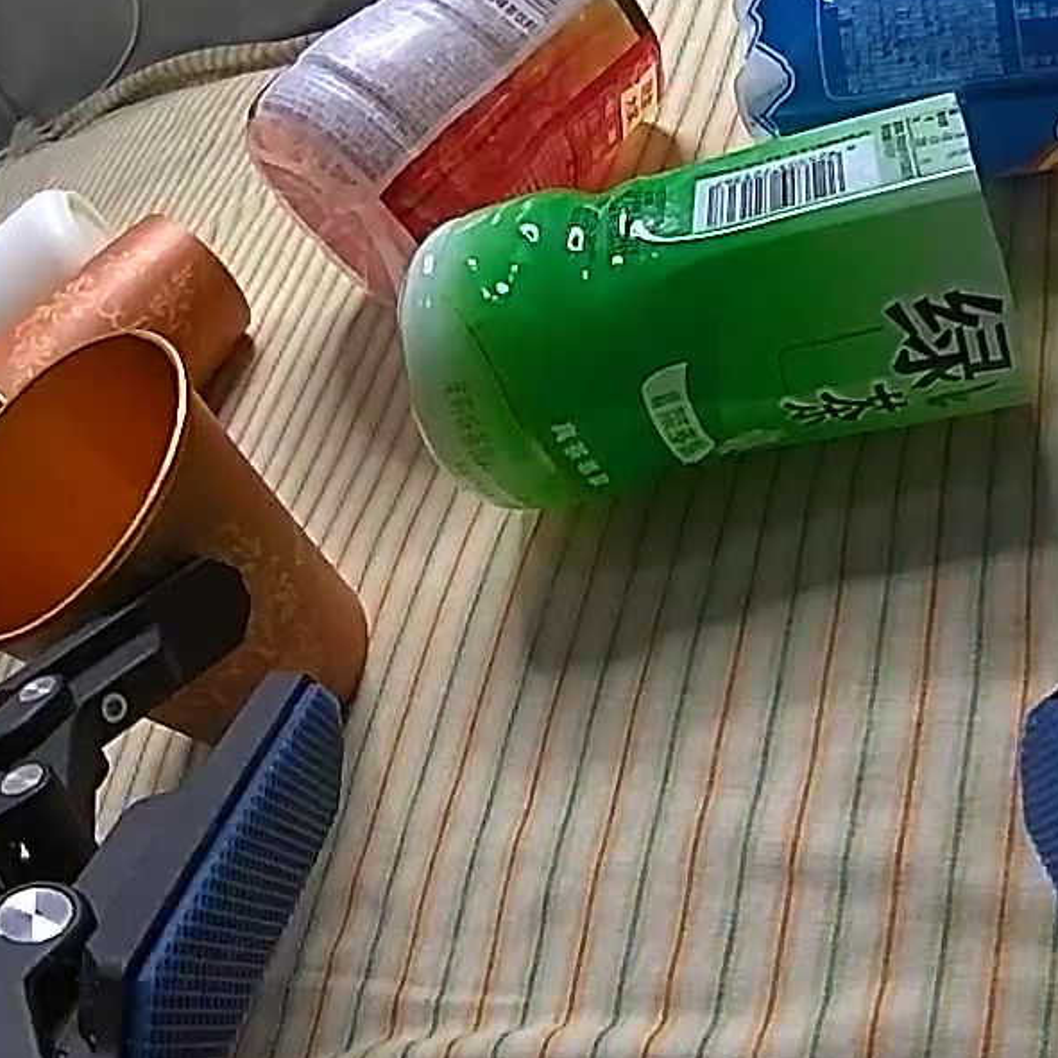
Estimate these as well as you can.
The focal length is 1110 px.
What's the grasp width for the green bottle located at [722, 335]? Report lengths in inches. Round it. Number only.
2
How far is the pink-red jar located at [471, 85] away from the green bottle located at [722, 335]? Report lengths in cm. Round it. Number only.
11
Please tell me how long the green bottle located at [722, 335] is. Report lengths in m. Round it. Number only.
0.11
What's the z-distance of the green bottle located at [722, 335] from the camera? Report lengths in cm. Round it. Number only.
20
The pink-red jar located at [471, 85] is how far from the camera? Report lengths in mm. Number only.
265
